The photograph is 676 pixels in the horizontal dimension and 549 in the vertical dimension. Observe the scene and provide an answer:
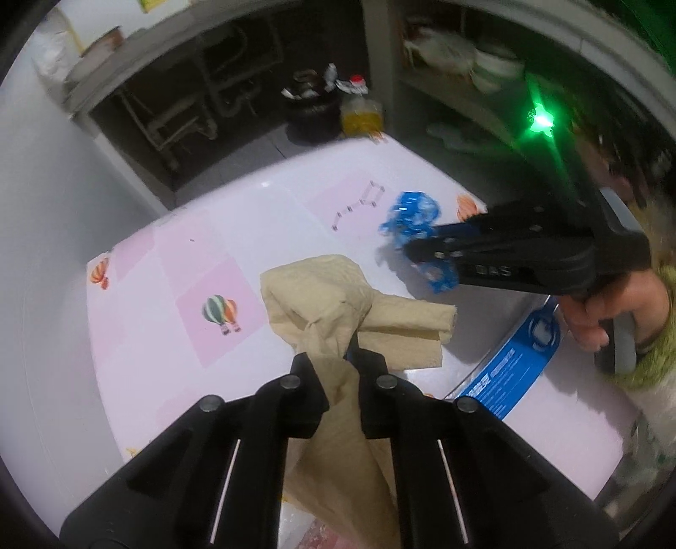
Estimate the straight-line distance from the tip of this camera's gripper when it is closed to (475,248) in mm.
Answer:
90

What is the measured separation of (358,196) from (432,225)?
11.8 cm

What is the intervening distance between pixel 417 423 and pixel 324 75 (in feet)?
3.83

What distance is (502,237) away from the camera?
0.389ft

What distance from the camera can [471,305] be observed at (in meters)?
0.22

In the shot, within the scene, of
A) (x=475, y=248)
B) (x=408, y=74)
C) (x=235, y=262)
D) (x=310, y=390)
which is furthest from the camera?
(x=408, y=74)

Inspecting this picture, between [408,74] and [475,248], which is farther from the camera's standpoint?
[408,74]

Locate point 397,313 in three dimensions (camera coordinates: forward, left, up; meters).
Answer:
(0.153, -0.035, -0.027)

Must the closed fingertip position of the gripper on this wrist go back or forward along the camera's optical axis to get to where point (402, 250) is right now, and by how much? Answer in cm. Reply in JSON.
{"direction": "forward", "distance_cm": 8.7}

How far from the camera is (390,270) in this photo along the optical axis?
250 millimetres

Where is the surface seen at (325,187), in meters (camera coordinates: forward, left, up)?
(0.307, 0.017, 0.099)

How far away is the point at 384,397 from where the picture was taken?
0.08 metres

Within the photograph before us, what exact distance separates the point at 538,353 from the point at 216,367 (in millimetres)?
298

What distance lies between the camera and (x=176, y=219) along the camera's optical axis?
12.71 inches

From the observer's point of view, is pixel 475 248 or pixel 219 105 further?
pixel 219 105

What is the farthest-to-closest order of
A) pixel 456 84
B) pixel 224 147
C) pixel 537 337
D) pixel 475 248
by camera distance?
pixel 224 147 → pixel 456 84 → pixel 537 337 → pixel 475 248

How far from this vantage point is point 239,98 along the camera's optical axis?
3.177 feet

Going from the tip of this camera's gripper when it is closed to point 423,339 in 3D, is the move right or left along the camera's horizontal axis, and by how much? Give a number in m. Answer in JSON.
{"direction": "right", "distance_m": 0.051}

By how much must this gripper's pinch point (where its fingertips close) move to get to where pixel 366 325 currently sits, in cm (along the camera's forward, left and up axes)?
(2.1, -1.6, 0.1)

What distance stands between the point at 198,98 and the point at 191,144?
0.29m

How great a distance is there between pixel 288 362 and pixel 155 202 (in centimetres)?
97.7

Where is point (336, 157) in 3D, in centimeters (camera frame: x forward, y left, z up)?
(33.1, 0.4, 15.0)

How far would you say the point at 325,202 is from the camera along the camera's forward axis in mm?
297

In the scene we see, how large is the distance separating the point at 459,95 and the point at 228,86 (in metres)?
0.96

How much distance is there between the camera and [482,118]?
564 millimetres

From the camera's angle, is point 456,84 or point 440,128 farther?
point 440,128

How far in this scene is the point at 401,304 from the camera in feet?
0.51
